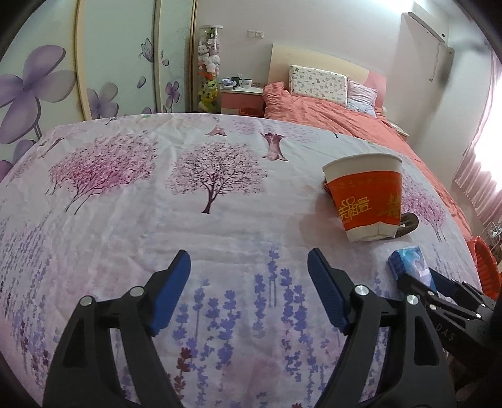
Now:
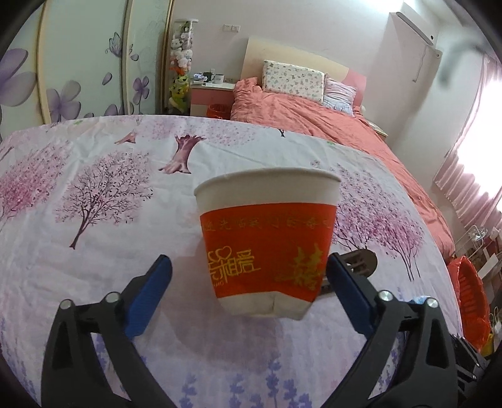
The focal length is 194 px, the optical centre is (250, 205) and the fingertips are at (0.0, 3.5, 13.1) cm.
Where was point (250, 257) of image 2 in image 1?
[366, 201]
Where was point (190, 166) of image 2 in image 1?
[285, 156]
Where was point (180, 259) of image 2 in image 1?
[307, 215]
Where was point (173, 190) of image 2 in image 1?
[281, 171]
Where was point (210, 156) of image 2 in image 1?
[296, 150]
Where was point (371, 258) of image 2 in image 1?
[414, 218]
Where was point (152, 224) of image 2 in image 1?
[277, 194]
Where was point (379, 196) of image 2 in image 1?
[411, 184]
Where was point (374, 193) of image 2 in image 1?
[407, 181]
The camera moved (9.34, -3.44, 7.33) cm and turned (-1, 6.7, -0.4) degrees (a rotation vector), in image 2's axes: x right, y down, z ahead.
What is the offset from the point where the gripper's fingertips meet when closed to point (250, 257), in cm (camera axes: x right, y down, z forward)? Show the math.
Match in image 1: (366, 201)
Lens distortion: too large to triangulate
Depth by eye ≈ 10.1 cm
Right of the camera = (x - centre x) × depth / focal length = (250 - 250) × 10.1 / 194 = 0.0 cm
Down from the camera = (y - centre y) × depth / focal length = (257 - 205) × 10.1 / 194 = 2.7 cm
From the fingertips = (right, down, depth) - fingertips = (0.0, 2.7, 10.1) - (0.0, 3.5, 13.1) = (0.0, -0.8, -3.0) cm
Is that point where the fingertips would close? maybe
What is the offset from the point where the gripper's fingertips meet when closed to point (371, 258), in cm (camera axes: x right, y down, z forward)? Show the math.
Match in image 1: (414, 218)
Lens distortion: too large to triangulate
Depth by eye ≈ 15.2 cm
Right of the camera ≈ 11.4 cm
Down from the camera ≈ 5.0 cm
From the fingertips = (right, down, depth) - fingertips = (11.4, 5.0, 15.2) - (0.0, 3.5, 13.1) = (11.4, 1.5, 2.1) cm
Is that point where the fingertips would close? no
